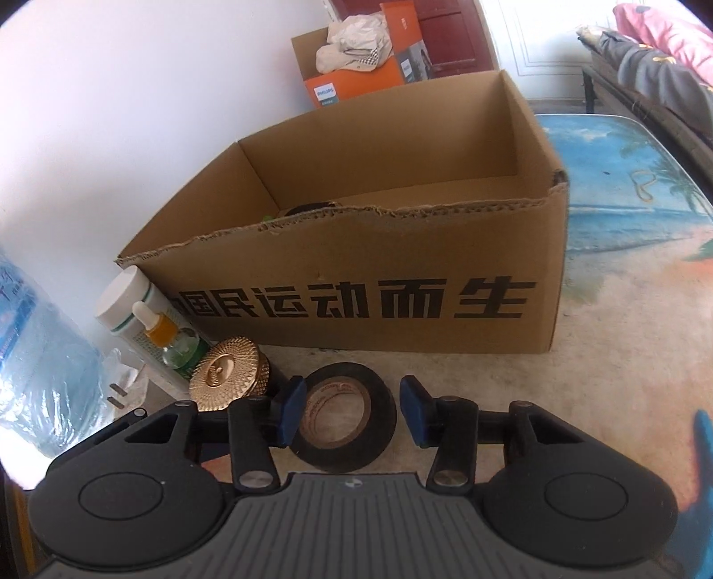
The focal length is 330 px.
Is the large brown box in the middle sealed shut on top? No, it is open.
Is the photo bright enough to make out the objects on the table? Yes, it is well enough lit.
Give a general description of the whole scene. A black two-fingered gripper reaches over a table covered with a colourful beach-like picture. In front of it are a roll of black tape, a round gold-coloured lidded object and some bottles, beside a large brown cardboard box with black Chinese characters. Another box, partly orange, sits farther back near a pale wall.
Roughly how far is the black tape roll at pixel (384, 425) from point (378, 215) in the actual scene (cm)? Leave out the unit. 10.6
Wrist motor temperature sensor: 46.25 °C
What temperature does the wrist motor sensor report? The wrist motor sensor reports 46.25 °C.
